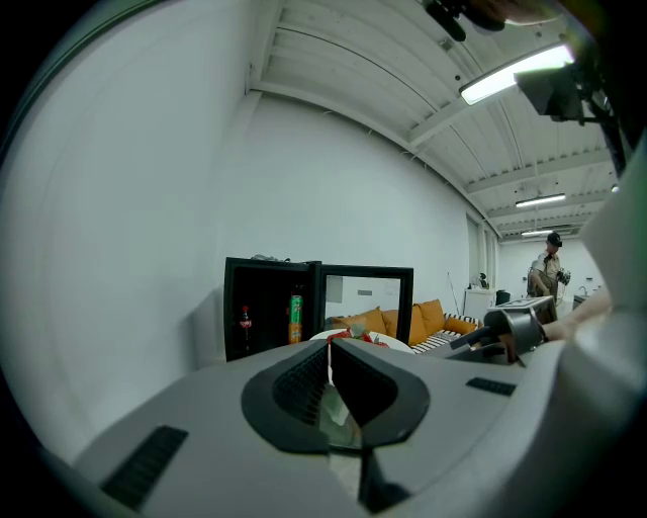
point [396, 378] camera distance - 5.1 cm
